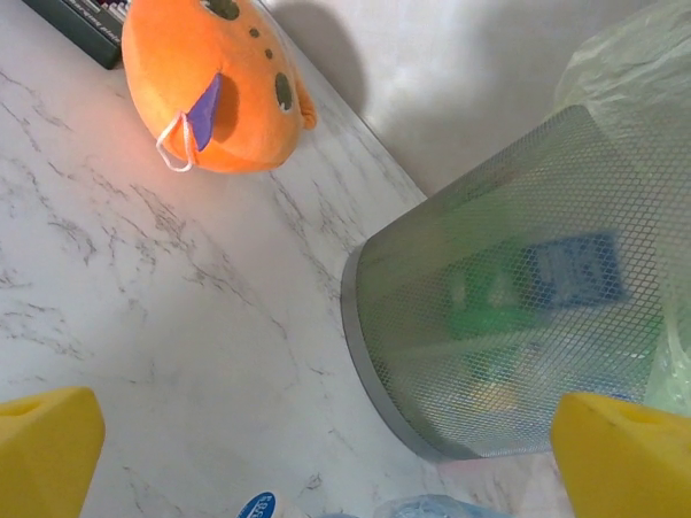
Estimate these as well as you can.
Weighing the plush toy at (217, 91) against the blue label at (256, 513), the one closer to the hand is the blue label.
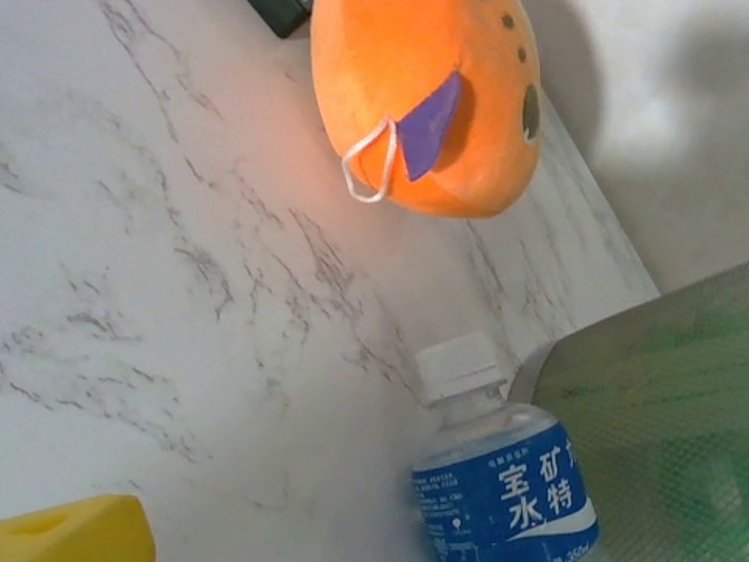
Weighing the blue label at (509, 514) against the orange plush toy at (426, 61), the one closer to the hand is the blue label.
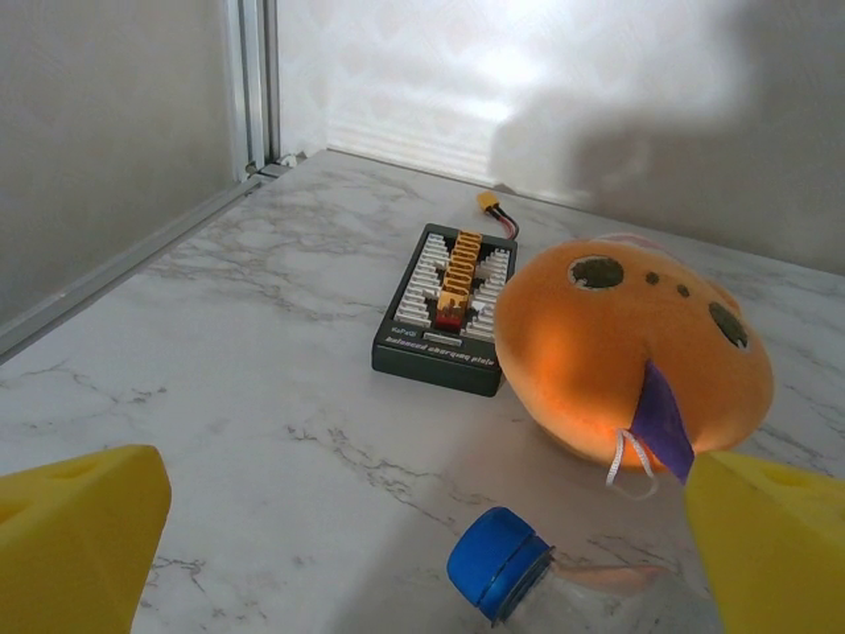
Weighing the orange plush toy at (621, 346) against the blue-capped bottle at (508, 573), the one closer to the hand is the blue-capped bottle.
